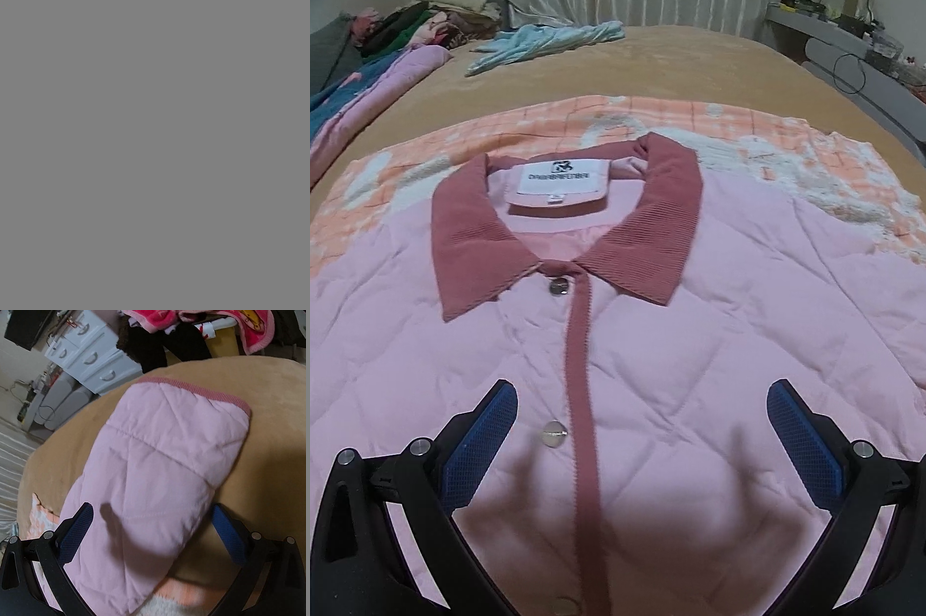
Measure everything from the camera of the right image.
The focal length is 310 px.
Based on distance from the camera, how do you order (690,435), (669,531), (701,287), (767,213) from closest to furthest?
(669,531)
(690,435)
(701,287)
(767,213)

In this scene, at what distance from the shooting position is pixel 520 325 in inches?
6.99

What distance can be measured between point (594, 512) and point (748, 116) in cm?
44.9

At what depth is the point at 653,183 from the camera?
0.721 ft

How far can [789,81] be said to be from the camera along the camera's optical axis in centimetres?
52.1

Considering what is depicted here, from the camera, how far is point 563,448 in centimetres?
14.1

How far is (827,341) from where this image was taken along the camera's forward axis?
0.506 feet

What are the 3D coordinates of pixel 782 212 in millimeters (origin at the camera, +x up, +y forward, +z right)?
(79, 217, 135)

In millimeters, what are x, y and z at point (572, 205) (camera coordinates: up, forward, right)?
(82, 233, -37)

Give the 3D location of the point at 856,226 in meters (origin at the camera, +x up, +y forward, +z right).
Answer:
(0.086, 0.242, 0.250)

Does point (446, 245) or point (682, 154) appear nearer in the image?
point (446, 245)

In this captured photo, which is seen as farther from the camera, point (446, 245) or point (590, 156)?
point (590, 156)

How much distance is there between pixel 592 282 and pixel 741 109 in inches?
13.45

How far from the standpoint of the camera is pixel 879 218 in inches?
9.38

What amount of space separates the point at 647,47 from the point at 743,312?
2.726 feet

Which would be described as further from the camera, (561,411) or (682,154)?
(682,154)

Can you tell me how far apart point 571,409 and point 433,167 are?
351mm

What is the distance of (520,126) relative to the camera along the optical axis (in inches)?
13.43

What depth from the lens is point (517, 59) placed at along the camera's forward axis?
0.568 metres

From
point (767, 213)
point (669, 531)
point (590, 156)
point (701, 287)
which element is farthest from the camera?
point (590, 156)

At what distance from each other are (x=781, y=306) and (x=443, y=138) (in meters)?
0.490

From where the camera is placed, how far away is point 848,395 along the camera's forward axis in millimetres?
133

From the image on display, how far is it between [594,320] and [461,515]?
0.453ft
